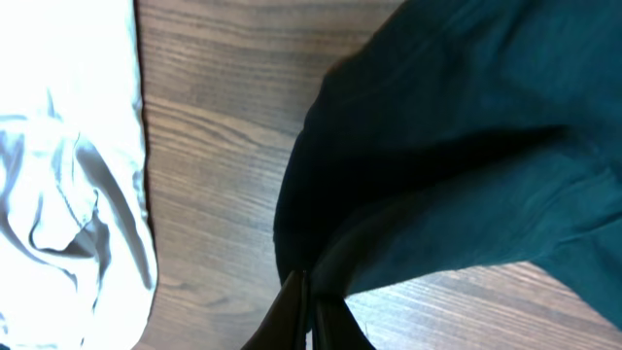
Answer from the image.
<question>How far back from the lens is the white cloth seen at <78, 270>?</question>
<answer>233mm.</answer>
